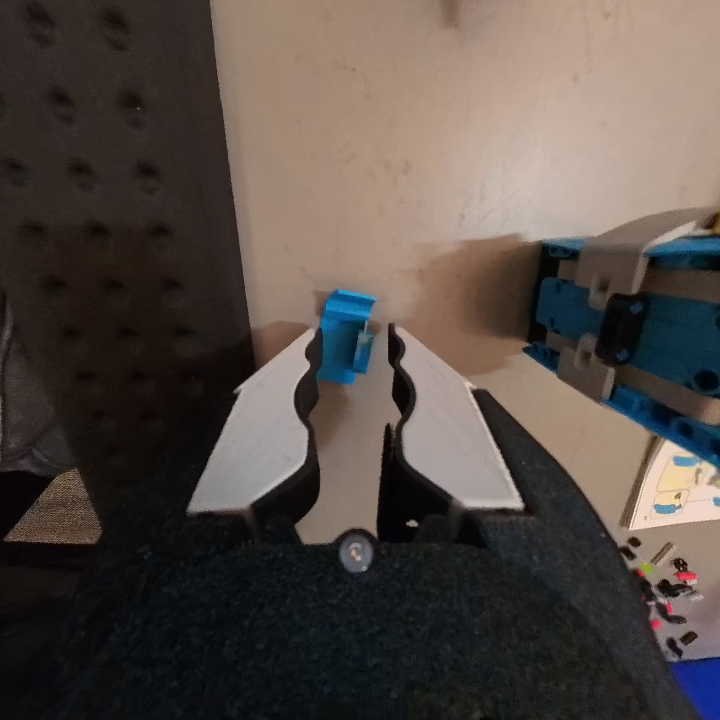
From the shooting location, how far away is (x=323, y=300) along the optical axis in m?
0.159

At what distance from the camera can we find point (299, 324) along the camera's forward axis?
0.534 feet

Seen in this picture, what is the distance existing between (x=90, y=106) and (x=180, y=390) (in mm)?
114

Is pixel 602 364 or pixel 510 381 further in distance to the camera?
pixel 510 381

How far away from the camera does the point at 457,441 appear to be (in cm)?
7.7

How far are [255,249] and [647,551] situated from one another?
1.224 feet

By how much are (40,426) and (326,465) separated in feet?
0.672

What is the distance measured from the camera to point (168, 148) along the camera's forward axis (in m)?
0.115

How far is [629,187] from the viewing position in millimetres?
148

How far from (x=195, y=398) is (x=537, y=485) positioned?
5.89 inches

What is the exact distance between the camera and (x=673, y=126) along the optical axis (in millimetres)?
140

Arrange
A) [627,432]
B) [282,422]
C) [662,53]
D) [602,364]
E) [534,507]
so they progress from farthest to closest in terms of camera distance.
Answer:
[627,432], [662,53], [602,364], [282,422], [534,507]

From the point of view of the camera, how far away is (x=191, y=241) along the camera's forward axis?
0.128 metres

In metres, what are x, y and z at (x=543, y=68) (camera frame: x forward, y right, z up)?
(0.129, 0.079, 0.125)

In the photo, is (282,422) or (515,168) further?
(515,168)

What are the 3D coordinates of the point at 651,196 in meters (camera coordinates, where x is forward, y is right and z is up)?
(0.150, 0.145, 0.082)

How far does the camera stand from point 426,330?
169mm

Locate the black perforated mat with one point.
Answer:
(97,195)
